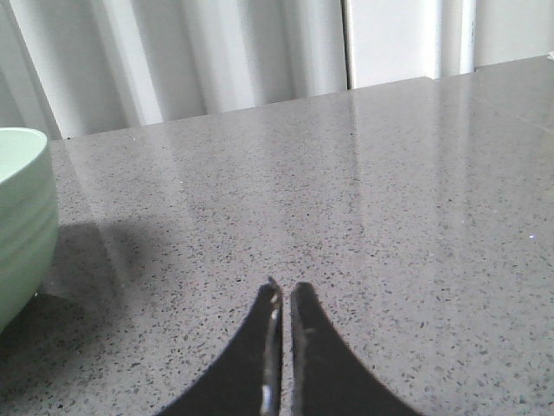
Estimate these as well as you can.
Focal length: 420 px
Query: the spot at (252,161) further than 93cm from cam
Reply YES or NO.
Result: NO
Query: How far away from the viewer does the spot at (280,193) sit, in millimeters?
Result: 369mm
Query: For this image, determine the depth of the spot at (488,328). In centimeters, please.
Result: 20.4cm
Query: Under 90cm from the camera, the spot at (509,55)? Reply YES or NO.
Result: YES
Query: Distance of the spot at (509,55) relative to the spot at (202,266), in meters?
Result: 0.606m
